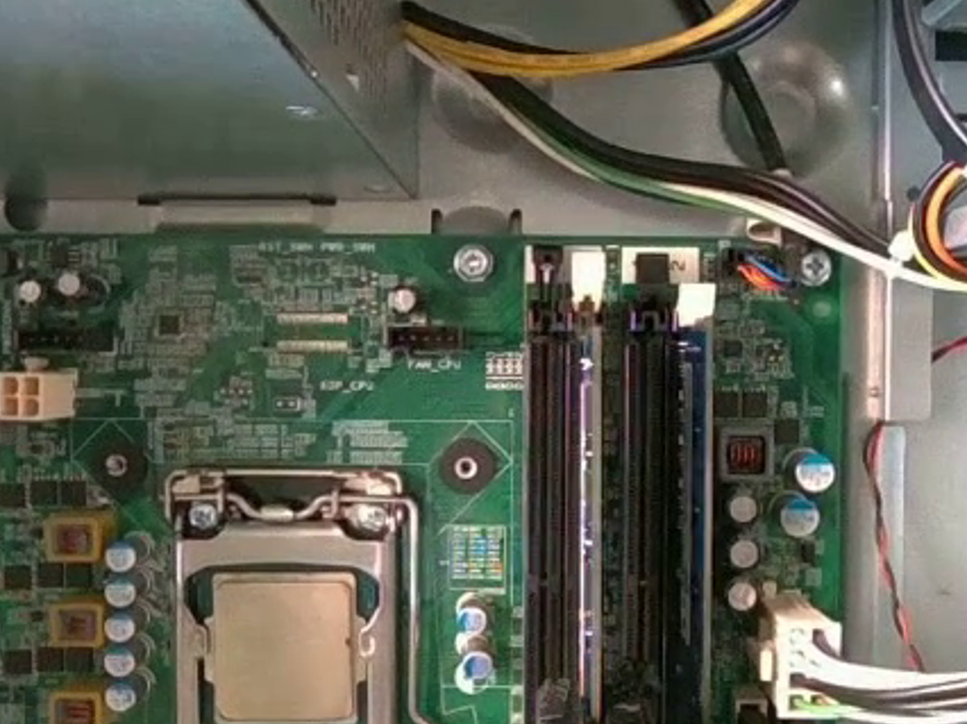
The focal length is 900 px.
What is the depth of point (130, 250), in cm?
19.3
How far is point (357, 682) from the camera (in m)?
0.190
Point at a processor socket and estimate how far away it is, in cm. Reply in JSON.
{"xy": [287, 638], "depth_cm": 18.8}
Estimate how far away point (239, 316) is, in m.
0.194
